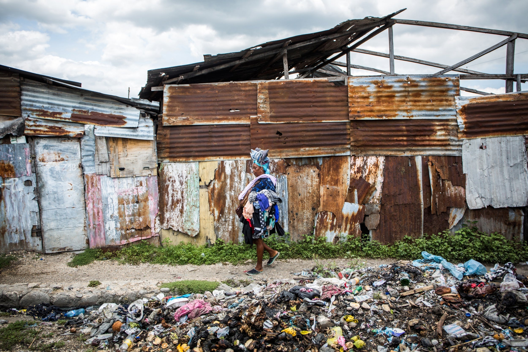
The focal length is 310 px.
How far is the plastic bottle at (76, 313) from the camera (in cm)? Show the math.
Opposite edges: (64, 315), (84, 311)
True span ≈ 25.7 cm
Span in pixels = √((84 − 64)² + (315 − 311)²) = 20 px
Distance from the camera = focal length × true span / span in pixels = 310 × 25.7 / 20 = 398.4 cm
